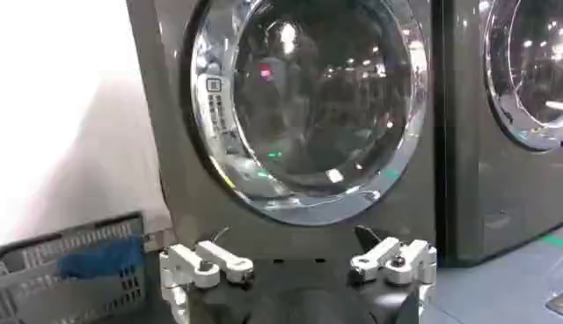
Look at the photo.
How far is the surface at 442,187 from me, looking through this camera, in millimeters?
That's 882 mm.
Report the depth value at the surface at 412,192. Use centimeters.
Its depth is about 80.4 cm.
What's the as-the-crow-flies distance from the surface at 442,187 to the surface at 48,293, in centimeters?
roughly 116.3 cm
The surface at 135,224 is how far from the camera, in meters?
Around 1.110 m.
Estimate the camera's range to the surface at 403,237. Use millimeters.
That's 809 mm.
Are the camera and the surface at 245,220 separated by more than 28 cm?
Yes
